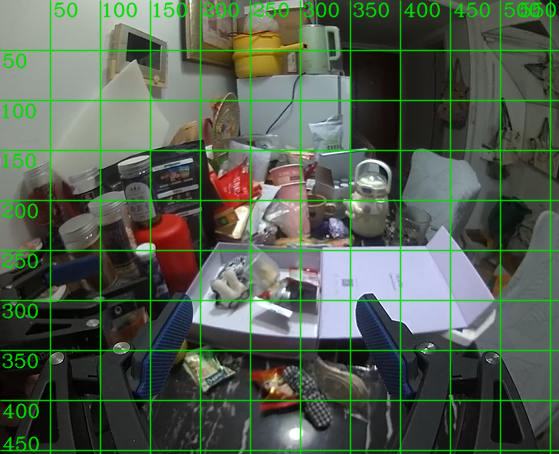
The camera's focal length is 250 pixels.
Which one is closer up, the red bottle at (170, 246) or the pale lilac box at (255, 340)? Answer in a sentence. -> Between the red bottle at (170, 246) and the pale lilac box at (255, 340), the lens is nearest to the pale lilac box.
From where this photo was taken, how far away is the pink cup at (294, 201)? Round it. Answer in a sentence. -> The pink cup at (294, 201) sits 23 inches from the camera.
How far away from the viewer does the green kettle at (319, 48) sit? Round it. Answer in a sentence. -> The distance between the lens and the green kettle at (319, 48) is 35 inches.
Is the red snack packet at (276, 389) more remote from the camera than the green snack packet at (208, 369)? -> No.
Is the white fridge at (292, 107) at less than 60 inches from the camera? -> Yes.
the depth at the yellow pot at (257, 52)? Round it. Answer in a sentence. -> Along the camera's viewing axis, the yellow pot at (257, 52) is 34 inches out.
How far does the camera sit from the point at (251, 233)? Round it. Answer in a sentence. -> The point at (251, 233) has a depth from the camera of 22 inches.
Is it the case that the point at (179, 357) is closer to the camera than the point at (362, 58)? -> Yes.
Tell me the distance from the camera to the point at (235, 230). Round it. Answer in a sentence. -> Measured from the camera, the point at (235, 230) is 22 inches away.
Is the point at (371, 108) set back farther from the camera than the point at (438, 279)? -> Yes.
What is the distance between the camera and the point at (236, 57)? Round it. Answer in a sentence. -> In this image, the depth of the point at (236, 57) is roughly 36 inches.
